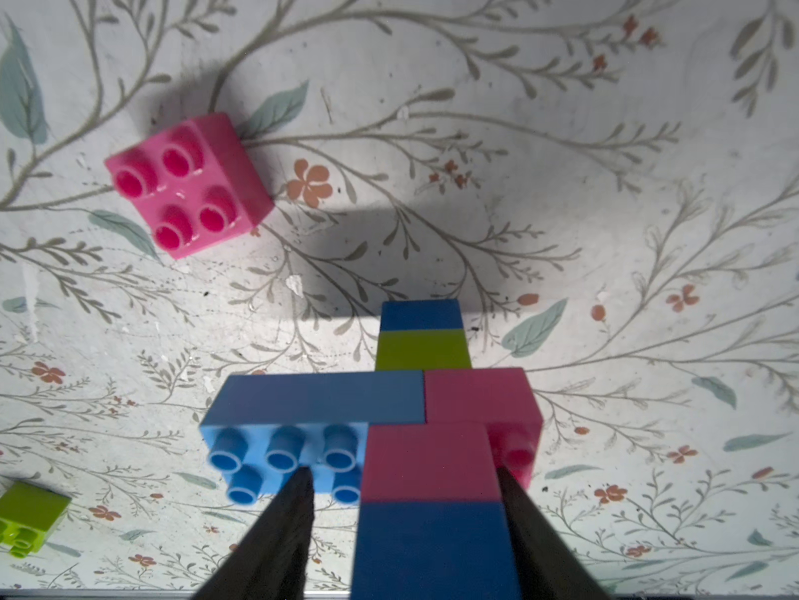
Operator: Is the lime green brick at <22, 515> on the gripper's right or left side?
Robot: Left.
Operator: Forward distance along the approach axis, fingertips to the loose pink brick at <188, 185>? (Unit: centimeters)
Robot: Approx. 3.9 centimeters.
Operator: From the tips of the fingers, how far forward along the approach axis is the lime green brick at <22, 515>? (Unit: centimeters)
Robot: Approx. 5.9 centimeters.
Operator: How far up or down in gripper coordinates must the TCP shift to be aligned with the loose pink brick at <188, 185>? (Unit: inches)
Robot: 2.8 inches up.
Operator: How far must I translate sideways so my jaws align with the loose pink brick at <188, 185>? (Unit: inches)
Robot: 2.6 inches to the left.
